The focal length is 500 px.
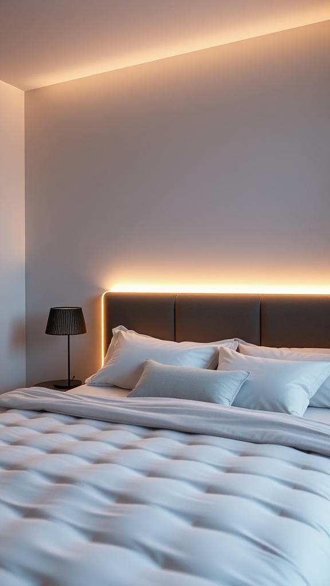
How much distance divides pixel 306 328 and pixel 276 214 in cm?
75

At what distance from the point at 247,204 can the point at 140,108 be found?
1.11m

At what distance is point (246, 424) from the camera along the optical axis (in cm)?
205

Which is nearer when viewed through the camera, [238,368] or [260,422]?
[260,422]

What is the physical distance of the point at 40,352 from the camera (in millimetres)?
4070

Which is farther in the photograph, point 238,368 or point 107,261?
point 107,261

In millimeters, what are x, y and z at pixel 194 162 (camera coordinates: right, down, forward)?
(201, -887, 3385)

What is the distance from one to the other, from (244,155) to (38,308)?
205 centimetres

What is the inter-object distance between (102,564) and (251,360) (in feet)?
5.35

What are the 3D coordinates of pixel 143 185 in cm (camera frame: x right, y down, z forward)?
(-16, -78, 359)

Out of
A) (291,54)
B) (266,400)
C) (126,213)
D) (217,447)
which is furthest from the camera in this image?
(126,213)

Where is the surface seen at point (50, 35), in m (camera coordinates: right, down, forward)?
(-0.71, -1.61, 3.11)

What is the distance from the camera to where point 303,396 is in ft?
7.88

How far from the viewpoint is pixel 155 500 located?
4.81 feet

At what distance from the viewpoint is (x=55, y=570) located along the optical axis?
3.76ft

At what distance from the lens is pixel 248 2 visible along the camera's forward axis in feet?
8.93

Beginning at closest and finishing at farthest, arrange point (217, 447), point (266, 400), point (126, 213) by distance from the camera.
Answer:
point (217, 447) < point (266, 400) < point (126, 213)

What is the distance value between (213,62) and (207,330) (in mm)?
1776

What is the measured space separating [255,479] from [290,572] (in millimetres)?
437

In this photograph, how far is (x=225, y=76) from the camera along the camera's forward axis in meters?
3.27

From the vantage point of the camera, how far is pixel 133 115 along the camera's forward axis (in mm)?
3617

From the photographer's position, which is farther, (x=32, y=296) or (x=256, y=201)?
(x=32, y=296)

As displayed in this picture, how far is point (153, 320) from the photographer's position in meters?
3.42
